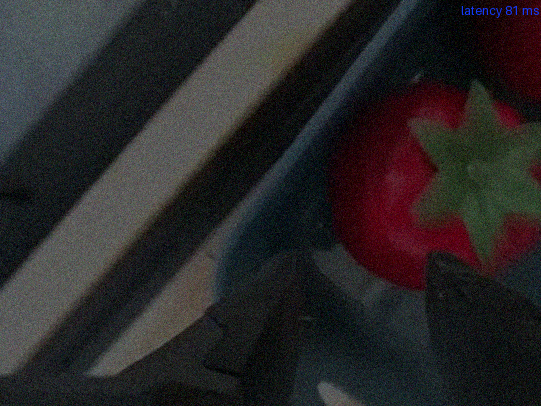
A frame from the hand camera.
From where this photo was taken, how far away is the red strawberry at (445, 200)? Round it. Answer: 14 cm
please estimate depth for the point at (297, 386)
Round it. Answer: 14 cm
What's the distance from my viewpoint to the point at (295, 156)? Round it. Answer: 12 cm
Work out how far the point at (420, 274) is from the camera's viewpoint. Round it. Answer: 15 cm
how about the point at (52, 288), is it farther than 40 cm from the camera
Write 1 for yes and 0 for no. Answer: 0
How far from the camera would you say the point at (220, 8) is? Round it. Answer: 87 cm
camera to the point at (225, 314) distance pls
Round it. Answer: 7 cm
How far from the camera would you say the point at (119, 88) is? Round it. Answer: 90 cm
